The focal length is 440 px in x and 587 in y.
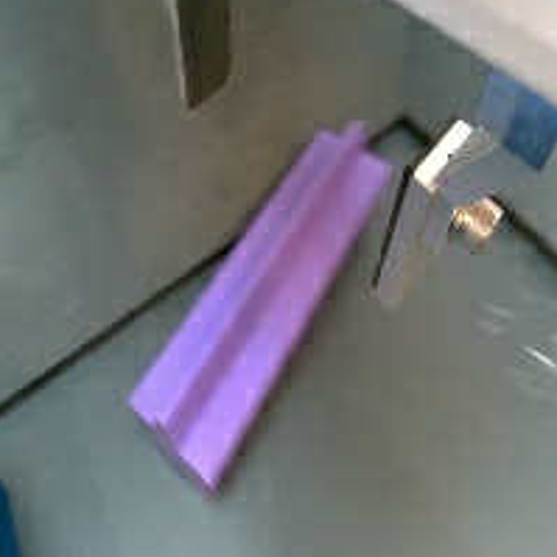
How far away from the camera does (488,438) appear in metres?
0.195

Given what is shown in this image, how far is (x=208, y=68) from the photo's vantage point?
0.168 m

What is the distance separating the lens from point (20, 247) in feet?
0.614

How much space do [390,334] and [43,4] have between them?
0.641ft

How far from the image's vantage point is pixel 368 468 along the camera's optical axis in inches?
7.40

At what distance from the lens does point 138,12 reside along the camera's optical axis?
201mm

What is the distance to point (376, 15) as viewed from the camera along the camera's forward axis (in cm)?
26.3

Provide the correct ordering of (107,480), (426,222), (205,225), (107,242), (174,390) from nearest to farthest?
1. (426,222)
2. (174,390)
3. (107,480)
4. (107,242)
5. (205,225)

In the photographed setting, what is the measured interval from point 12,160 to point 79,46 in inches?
1.92

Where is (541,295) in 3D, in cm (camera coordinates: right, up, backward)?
(13.5, -0.6, -22.9)

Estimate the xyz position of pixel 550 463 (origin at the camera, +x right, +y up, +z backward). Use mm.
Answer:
(114, -58, -190)

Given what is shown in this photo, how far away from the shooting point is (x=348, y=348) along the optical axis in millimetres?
214

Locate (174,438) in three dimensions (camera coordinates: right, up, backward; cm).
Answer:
(-3.8, -4.4, -16.0)

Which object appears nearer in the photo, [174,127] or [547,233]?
[174,127]

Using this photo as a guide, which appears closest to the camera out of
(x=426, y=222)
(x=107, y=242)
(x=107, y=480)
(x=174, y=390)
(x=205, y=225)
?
(x=426, y=222)

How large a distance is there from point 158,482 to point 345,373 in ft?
0.298

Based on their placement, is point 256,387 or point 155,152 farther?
point 155,152

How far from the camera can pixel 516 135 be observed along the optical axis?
0.090m

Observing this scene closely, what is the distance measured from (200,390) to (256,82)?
129 mm

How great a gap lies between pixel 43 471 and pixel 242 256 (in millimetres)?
110

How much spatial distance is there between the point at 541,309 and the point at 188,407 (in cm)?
17.9

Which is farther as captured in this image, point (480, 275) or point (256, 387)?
point (480, 275)

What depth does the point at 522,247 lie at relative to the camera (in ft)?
0.797
